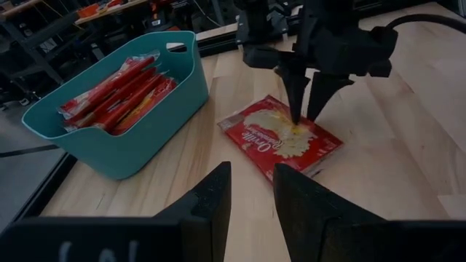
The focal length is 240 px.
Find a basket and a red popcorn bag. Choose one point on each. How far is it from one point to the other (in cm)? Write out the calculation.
Basket: pixel (117, 155), depth ≈ 32.9 cm
Red popcorn bag: pixel (274, 141), depth ≈ 32.6 cm
Difference in the image plane ≈ 21.9 cm
Depth difference = 32.9 - 32.6 = 0.3 cm
Total distance = √(difference in the image plane² + depth difference²) = √(21.9² + 0.3²) = 21.9 cm
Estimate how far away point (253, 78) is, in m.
0.470
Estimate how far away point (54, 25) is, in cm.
284.0
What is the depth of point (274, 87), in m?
0.429
